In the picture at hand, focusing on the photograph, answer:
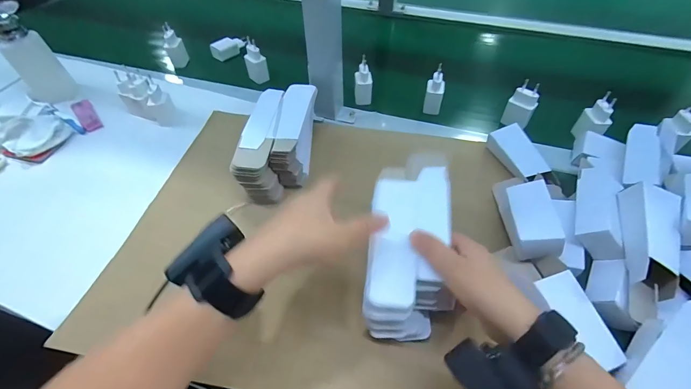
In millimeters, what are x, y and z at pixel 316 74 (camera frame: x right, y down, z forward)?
(-45, -185, 517)

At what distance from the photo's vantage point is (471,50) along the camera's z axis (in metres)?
1.120

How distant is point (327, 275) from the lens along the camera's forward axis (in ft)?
1.269

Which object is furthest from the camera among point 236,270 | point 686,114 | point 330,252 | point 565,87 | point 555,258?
point 565,87

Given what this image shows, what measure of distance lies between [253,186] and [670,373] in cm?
44.3

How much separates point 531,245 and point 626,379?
132 millimetres

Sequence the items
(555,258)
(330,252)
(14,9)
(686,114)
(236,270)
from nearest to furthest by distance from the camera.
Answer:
(236,270), (330,252), (555,258), (686,114), (14,9)

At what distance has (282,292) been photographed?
0.368 metres

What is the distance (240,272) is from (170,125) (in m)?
0.420

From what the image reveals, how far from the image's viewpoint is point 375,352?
0.332 m

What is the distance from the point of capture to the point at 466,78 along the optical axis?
45.82 inches

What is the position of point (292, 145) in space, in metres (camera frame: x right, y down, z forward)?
(-0.066, -0.061, 0.418)

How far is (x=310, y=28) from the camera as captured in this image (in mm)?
468

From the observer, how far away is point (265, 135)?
42.8cm

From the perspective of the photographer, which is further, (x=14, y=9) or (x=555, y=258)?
(x=14, y=9)

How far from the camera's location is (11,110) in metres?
0.552

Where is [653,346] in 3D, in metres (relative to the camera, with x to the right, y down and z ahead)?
(0.265, 0.131, 0.289)

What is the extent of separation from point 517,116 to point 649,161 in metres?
0.187

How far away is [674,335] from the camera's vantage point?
284mm

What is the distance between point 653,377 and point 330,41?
51.2 cm

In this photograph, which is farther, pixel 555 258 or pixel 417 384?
pixel 555 258

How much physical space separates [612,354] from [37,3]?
61.83 inches

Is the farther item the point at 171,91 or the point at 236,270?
the point at 171,91
